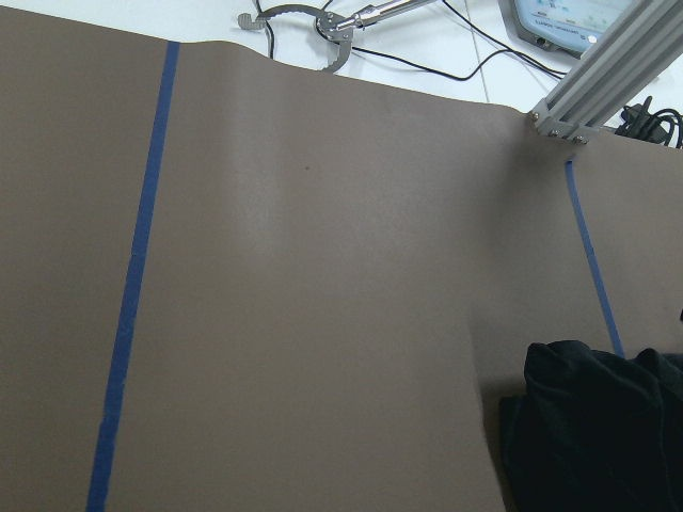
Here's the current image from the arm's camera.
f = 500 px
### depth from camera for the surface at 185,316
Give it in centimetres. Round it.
33 centimetres, roughly.

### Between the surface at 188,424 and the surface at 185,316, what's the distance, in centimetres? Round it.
Somewhere around 7 centimetres.

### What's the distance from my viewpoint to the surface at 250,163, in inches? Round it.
Close to 16 inches.

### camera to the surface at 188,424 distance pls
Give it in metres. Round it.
0.31 metres or so.

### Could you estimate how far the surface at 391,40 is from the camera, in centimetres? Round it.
About 70 centimetres from the camera.

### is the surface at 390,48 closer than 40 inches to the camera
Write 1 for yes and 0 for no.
1

